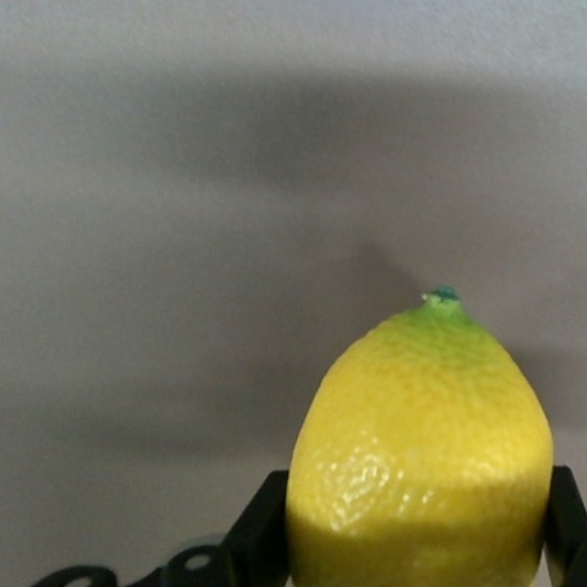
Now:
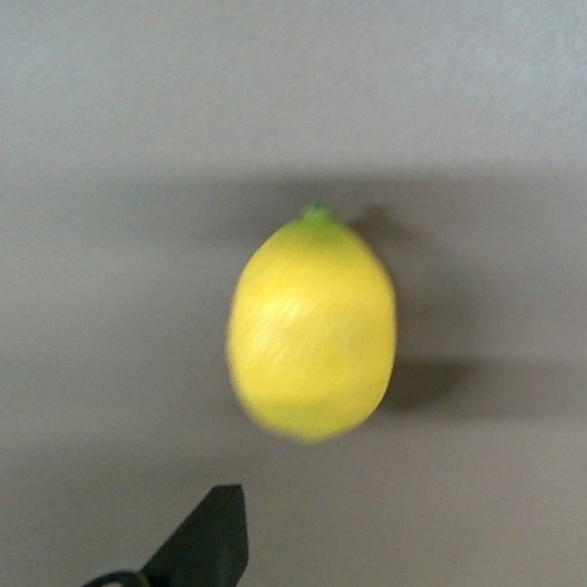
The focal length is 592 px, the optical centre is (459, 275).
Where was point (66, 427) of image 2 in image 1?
[141, 462]
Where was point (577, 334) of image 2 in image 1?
out of view
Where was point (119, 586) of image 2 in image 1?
on the gripper
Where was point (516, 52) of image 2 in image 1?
out of view
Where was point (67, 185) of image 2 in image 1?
[170, 194]
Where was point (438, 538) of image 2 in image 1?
out of view
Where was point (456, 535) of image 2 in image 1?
out of view
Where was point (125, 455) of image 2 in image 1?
[206, 497]
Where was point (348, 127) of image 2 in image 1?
[532, 165]
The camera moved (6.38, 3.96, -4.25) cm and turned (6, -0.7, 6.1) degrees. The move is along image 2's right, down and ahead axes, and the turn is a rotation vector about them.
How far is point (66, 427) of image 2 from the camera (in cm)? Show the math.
Same point in image 1: (141, 462)
Lens distortion: small
Without the rotation = (141, 462) rotated by (-6, 0.7, -6.1) degrees = (163, 565)
Disparity in y = 565 − 427 = 138 px
Pixels from centre = 565 − 275 = 290 px
Depth = (focal length × move down − pixels from centre × move ahead) / disparity = (592 × 3.96 − 290 × (-4.25)) / 138 = (2344.32 − (-1232.5)) / 138 = 3576.82 / 138 = 25.9 cm
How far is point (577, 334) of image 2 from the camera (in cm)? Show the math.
Same point in image 1: out of view, so can't triangulate
Depth ≈ 24.3 cm
